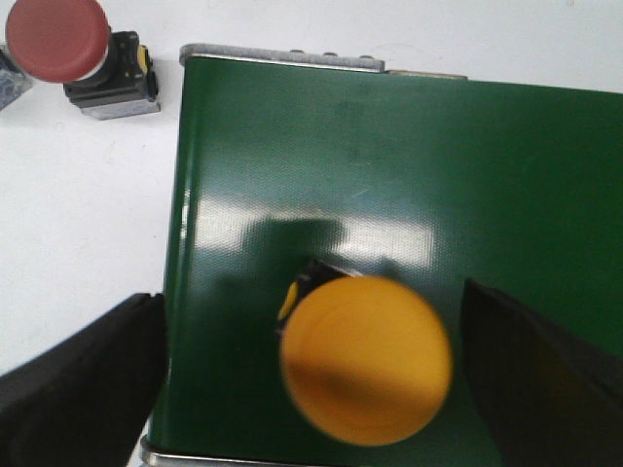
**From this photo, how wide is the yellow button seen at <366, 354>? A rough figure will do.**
For the yellow button seen at <366, 354>, the width is 4 centimeters.

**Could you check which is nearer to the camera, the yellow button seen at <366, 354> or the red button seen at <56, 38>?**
The nearer to the camera, of the yellow button seen at <366, 354> and the red button seen at <56, 38>, is the yellow button.

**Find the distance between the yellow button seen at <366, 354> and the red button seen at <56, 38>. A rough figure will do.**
The vector from the yellow button seen at <366, 354> to the red button seen at <56, 38> has a length of 16 centimeters.

